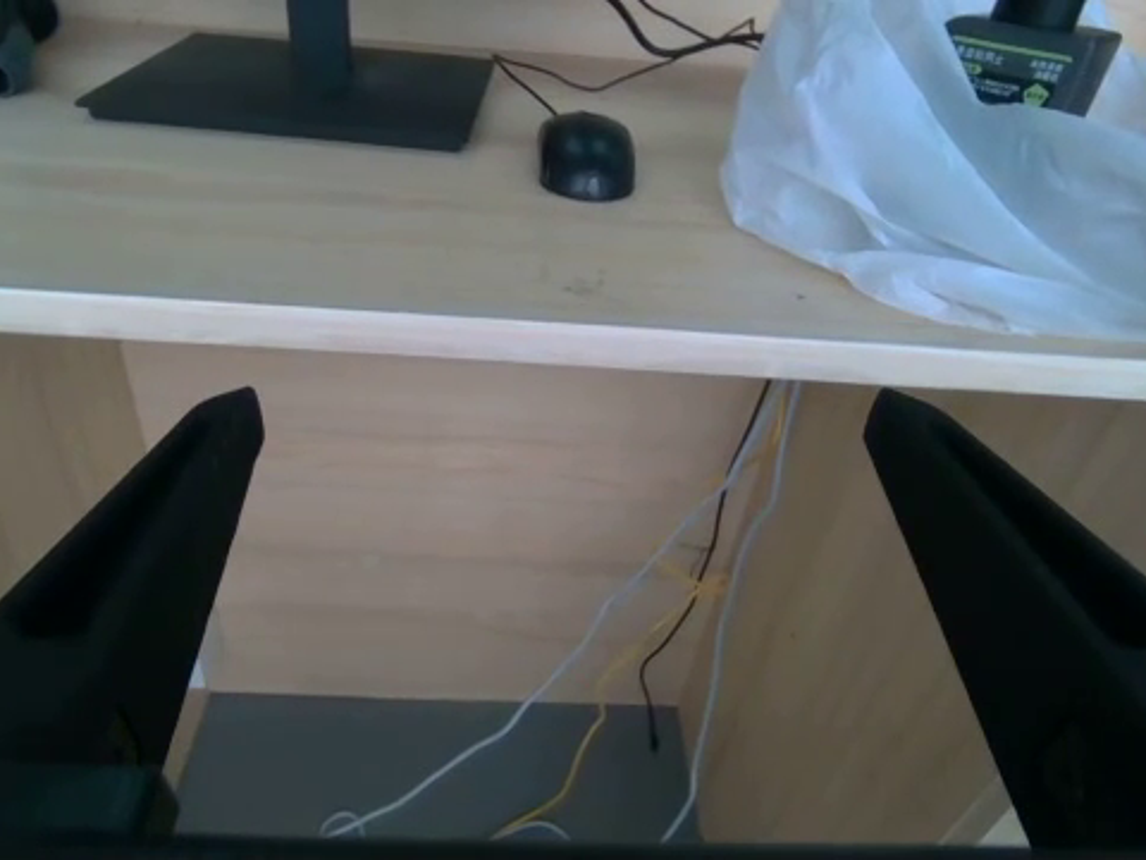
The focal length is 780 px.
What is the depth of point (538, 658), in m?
1.169
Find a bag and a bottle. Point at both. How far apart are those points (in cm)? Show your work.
Bag: pixel (1020, 218), depth: about 29.9 cm
Bottle: pixel (1034, 58), depth: about 31.4 cm
Offset in the image plane: about 7.2 cm
Depth offset = 31.4 - 29.9 = 1.5 cm
Distance = sqrt(offset in the image plane^2 + depth offset^2) = sqrt(7.2^2 + 1.5^2) = 7.4 cm
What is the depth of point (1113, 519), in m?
0.437
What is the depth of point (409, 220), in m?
0.369
